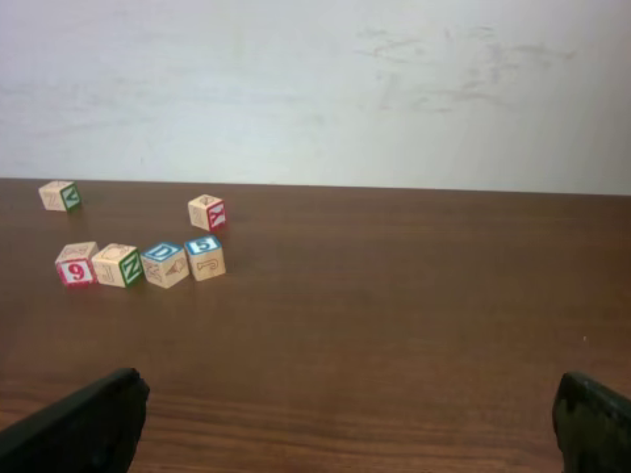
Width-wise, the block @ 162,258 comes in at 4.0 centimetres.
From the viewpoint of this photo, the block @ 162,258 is 40.1 centimetres away.
